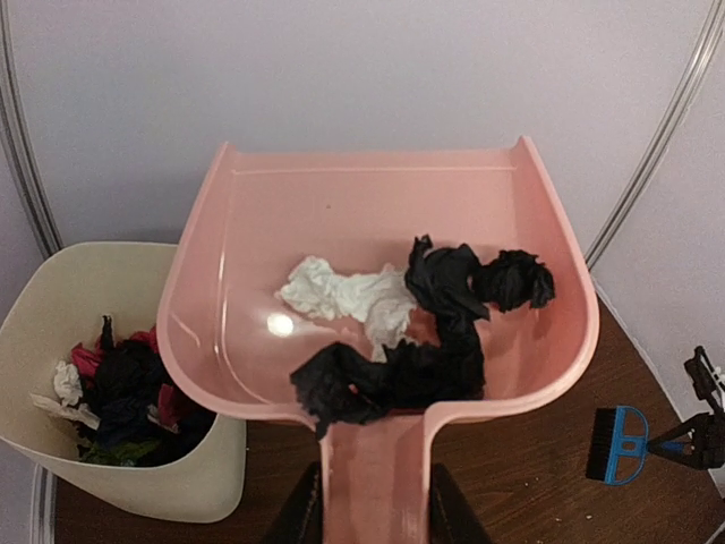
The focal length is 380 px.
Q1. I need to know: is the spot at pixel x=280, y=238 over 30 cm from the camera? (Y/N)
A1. N.

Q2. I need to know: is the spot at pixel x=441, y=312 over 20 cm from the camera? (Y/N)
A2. N.

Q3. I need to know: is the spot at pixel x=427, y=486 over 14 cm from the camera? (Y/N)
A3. N.

